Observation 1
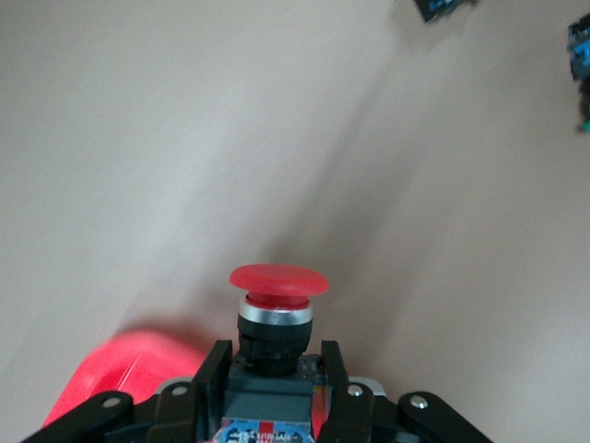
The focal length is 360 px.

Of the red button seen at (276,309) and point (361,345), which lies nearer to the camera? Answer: the red button seen at (276,309)
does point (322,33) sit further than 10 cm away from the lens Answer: yes
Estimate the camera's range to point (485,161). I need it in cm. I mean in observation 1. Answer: approximately 25.3 cm
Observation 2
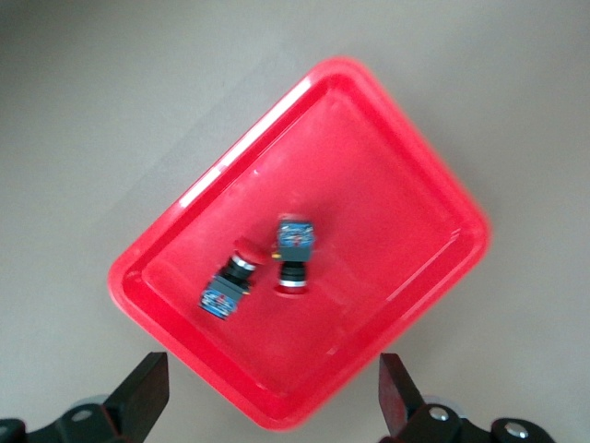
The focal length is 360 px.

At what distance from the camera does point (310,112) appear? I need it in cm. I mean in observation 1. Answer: approximately 23.4 cm
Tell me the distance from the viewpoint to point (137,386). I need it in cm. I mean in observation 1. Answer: approximately 20.8 cm
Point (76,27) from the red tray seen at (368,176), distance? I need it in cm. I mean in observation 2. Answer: approximately 31.3 cm
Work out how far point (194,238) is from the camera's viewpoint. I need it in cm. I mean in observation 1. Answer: approximately 23.0 cm
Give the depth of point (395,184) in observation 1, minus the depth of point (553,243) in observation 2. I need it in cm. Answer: -17.0 cm
